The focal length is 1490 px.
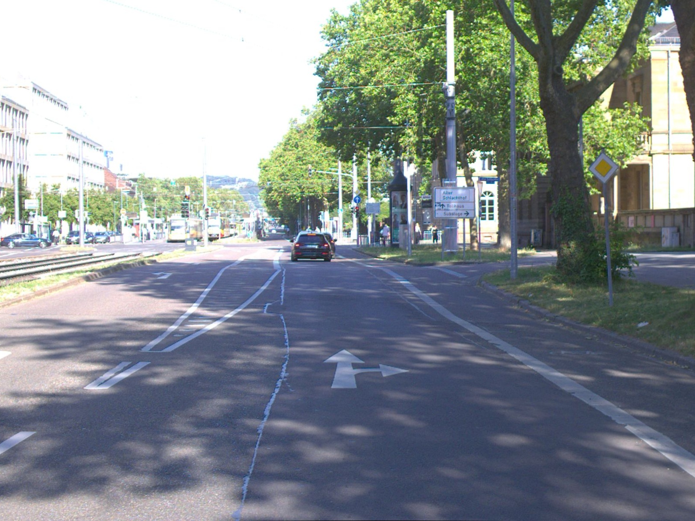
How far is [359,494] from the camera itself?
8.76 metres

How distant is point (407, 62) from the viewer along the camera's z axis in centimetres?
6658

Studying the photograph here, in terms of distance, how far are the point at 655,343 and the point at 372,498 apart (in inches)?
507

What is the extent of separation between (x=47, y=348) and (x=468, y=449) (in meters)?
9.29

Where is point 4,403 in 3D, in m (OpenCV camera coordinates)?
(-2.93, 1.22, 12.77)

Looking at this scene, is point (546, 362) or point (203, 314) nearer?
point (546, 362)

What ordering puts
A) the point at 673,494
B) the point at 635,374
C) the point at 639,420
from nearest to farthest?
the point at 673,494, the point at 639,420, the point at 635,374

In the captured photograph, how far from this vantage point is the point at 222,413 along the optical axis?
12.6 m

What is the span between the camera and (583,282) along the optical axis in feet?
111

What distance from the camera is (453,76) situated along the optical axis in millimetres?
69207

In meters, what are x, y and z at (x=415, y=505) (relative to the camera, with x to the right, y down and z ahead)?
(0.38, 1.37, 8.41)

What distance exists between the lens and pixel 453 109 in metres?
70.3

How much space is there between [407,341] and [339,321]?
4951 millimetres

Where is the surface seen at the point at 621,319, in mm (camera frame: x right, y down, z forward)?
(4450, 954, 24100)

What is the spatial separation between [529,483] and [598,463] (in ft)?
3.26

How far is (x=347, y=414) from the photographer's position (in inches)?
503

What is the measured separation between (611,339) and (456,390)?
9.06m

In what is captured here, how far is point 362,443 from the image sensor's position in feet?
35.7

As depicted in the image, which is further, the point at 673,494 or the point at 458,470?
the point at 458,470

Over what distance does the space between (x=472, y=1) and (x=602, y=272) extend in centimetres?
3317

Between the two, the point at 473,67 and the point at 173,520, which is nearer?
the point at 173,520

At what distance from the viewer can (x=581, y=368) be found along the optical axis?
697 inches

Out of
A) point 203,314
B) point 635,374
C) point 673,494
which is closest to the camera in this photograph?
point 673,494
